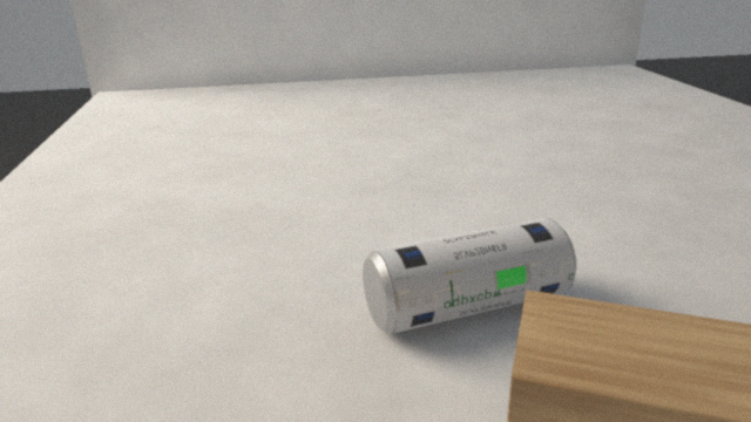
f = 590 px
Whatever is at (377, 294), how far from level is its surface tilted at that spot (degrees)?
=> about 90 deg
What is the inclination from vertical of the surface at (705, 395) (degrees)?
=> about 90 deg
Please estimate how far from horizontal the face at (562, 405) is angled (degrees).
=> about 90 deg
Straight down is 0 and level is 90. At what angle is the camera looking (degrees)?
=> about 65 deg
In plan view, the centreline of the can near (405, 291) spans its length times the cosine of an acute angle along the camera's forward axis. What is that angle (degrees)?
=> about 71 deg
